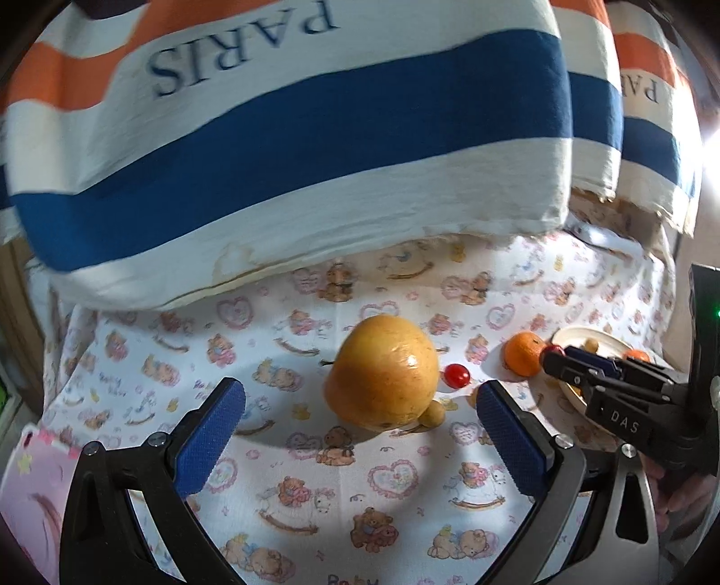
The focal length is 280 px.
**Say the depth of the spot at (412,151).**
131 mm

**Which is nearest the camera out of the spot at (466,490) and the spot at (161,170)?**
the spot at (161,170)

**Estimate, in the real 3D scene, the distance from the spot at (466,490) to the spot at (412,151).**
223 mm

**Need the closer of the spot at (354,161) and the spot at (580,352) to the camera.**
the spot at (354,161)

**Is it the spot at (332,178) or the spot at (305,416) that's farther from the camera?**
the spot at (305,416)

